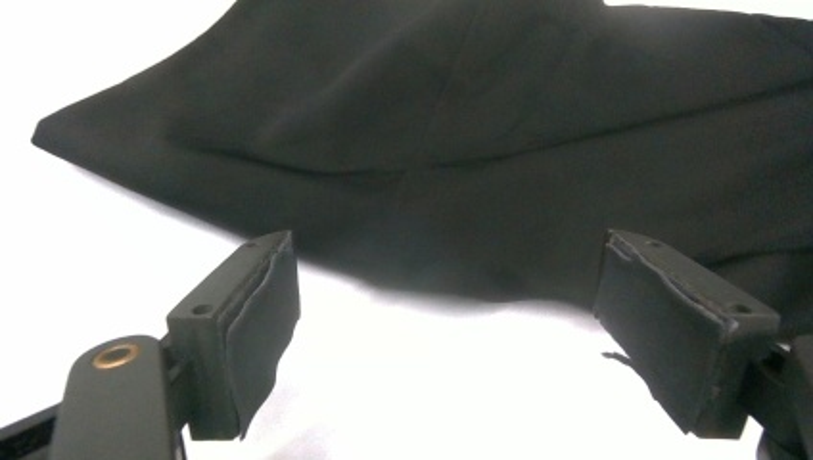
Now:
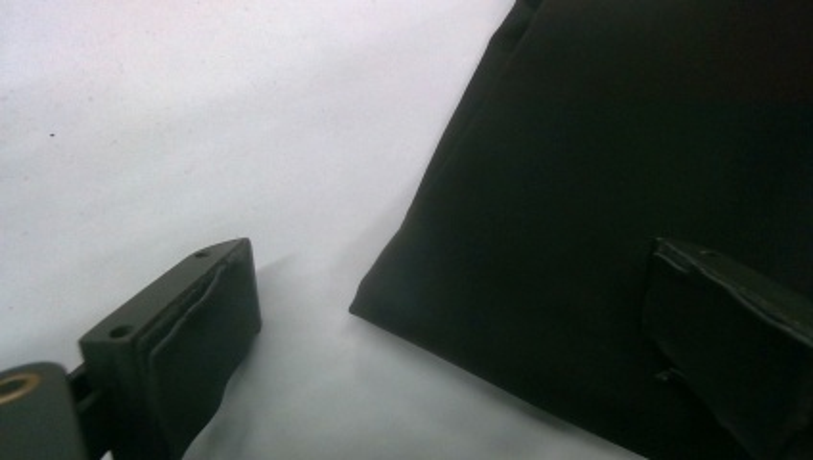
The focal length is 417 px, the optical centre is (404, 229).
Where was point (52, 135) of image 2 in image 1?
out of view
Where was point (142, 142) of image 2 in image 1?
out of view
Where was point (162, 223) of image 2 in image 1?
out of view
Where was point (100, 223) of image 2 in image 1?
out of view
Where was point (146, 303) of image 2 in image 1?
on the gripper
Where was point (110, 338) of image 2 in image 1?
on the gripper
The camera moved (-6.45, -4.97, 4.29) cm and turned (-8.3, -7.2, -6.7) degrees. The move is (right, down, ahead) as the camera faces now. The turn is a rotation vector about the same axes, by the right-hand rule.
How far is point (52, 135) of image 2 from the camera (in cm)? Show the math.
Same point in image 1: out of view, so can't triangulate
Estimated depth ≈ 11.3 cm
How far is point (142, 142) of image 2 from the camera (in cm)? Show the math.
Same point in image 1: out of view, so can't triangulate
Estimated depth ≈ 11.4 cm
